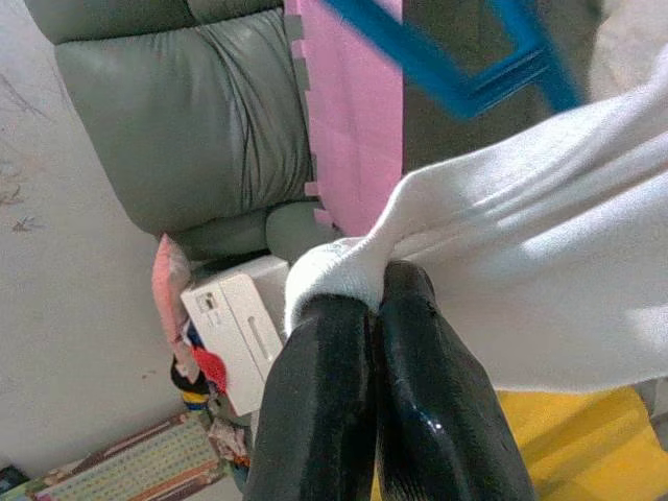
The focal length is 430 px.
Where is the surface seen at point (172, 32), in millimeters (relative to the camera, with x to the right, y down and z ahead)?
(-357, -478, 923)

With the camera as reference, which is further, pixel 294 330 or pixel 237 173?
pixel 237 173

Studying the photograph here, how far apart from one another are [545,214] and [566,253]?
1.3 centimetres

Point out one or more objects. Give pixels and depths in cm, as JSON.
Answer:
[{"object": "white cloth", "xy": [544, 282], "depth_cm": 10.5}]

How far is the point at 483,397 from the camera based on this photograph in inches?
2.45

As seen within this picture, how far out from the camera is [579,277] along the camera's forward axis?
0.10m

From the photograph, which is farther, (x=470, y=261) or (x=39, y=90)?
(x=39, y=90)

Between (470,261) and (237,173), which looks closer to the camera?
(470,261)

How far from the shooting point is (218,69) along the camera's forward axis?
952 millimetres

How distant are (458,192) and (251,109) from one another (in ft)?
3.26

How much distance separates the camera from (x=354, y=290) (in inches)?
3.04

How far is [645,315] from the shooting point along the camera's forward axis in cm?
11.2

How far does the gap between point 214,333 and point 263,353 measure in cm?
12.9

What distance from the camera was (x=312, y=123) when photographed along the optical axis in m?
0.94

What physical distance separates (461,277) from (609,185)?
3.7cm

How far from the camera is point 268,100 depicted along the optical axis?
101.6 centimetres

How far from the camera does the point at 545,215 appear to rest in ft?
0.31

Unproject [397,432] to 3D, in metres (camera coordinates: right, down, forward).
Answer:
(0.009, 0.026, 0.061)
